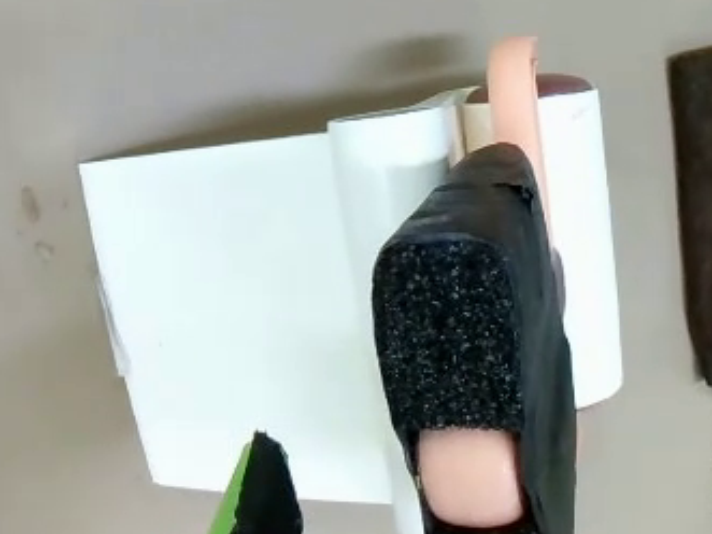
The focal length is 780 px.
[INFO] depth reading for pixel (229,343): 20.9 cm.
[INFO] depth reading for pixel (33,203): 21.4 cm.
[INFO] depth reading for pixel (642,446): 33.8 cm.
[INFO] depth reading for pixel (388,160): 16.5 cm.
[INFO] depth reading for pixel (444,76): 26.3 cm.
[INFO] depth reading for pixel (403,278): 10.3 cm.
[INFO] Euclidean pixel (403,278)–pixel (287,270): 9.3 cm.
